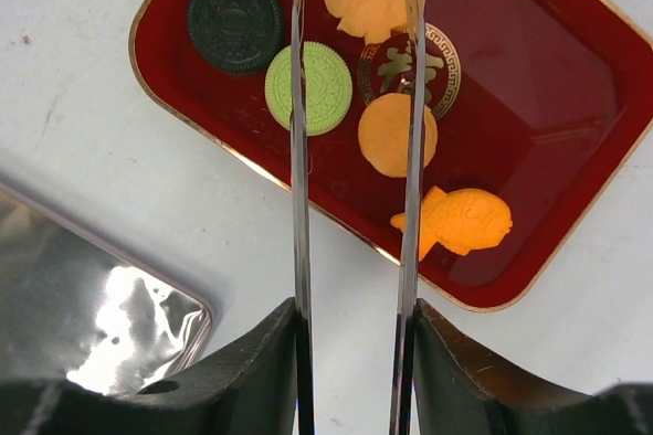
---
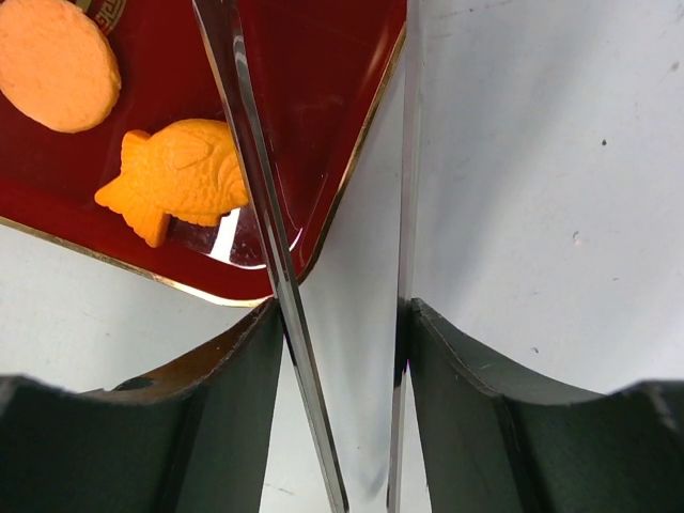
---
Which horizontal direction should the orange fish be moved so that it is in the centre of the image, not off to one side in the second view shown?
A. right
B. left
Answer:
A. right
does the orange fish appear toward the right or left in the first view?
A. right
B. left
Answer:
A. right
